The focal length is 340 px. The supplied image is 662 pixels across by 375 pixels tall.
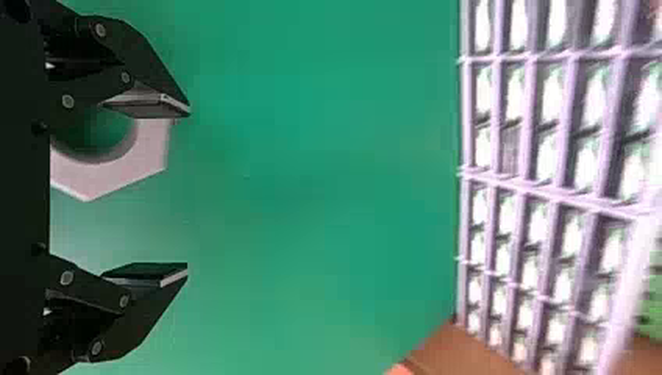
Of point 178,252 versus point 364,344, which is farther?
point 364,344

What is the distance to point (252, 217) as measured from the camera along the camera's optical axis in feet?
1.109

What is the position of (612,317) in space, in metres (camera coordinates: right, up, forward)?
(0.351, -0.160, 0.418)

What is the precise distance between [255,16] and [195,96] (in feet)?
0.283

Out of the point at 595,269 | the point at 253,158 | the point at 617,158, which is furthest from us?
the point at 595,269

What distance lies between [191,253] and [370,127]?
237 mm

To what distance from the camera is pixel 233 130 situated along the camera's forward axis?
0.999 ft

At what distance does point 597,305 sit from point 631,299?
0.038m

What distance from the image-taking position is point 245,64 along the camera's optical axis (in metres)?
0.296

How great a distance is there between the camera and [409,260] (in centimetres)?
51.3

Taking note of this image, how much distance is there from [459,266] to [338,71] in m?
0.414

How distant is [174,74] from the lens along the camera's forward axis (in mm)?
265

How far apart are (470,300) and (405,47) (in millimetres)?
445

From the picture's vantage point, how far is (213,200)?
0.311 metres

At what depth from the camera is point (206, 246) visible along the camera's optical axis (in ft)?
1.045

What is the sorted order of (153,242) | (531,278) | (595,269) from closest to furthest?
1. (153,242)
2. (595,269)
3. (531,278)

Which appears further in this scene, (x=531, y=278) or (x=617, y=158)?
(x=531, y=278)

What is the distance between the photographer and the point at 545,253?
1.495ft

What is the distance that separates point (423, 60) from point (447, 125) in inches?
4.13

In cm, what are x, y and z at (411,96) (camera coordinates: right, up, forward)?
(9.9, 11.8, 42.2)

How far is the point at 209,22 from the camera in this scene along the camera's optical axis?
10.62 inches

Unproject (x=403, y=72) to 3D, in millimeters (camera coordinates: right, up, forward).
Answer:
(85, 142, 405)

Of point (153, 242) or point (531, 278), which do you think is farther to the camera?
point (531, 278)
